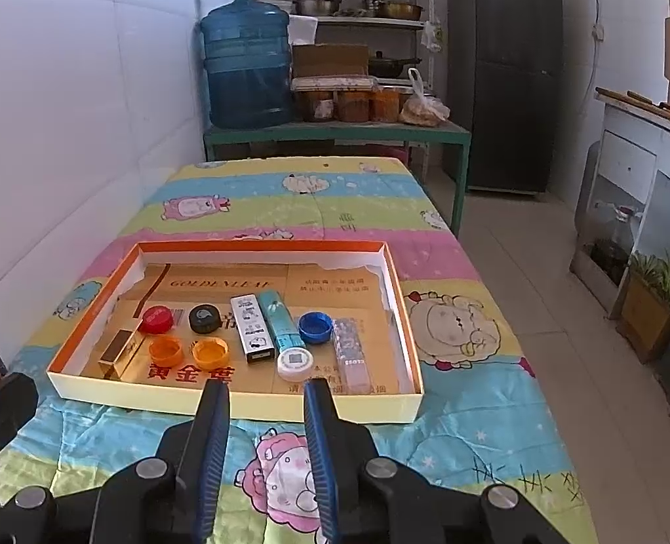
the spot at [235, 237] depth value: 536 millimetres
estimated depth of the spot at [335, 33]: 2079 millimetres
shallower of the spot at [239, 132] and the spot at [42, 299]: the spot at [42, 299]
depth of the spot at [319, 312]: 372 millimetres
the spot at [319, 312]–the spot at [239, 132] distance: 911 millimetres
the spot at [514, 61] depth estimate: 1800 millimetres
